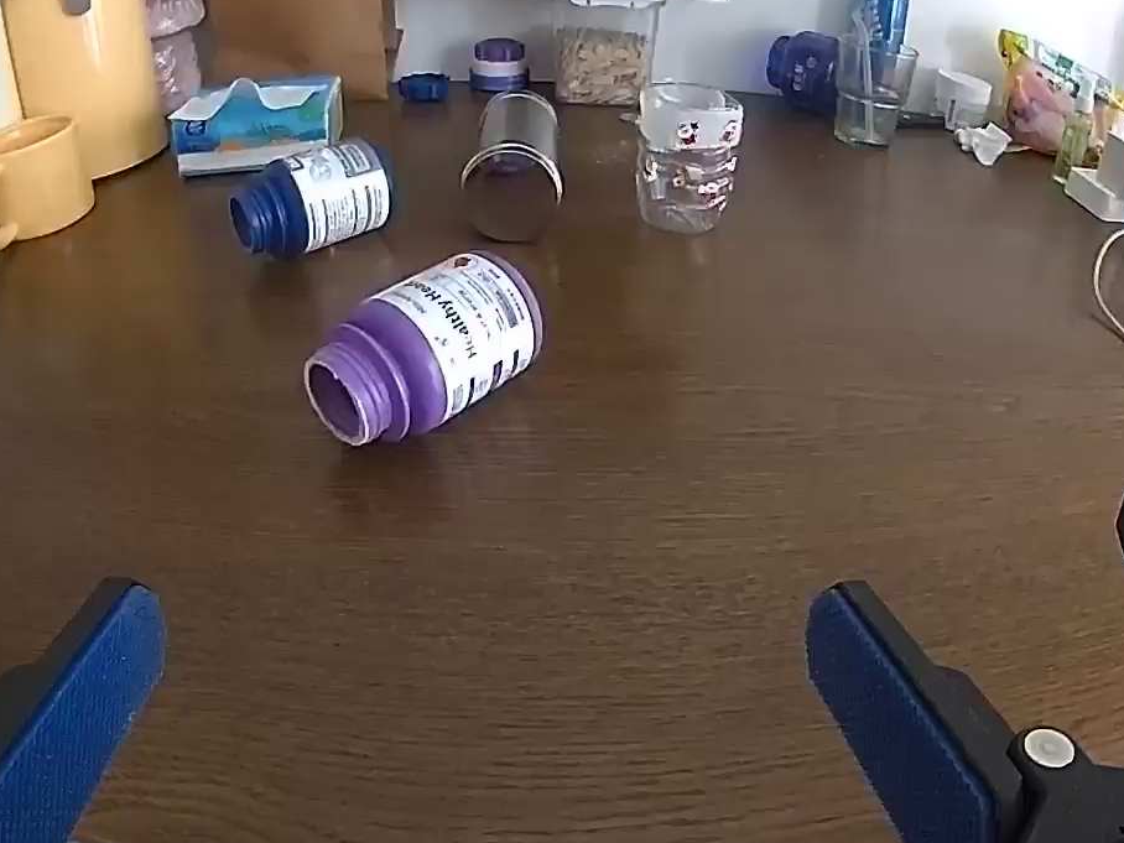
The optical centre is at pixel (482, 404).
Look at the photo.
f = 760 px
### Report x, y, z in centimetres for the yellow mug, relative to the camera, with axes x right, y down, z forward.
(-34.4, -13.9, 49.7)

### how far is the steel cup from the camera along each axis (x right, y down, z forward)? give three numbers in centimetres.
(1.9, -12.3, 46.1)

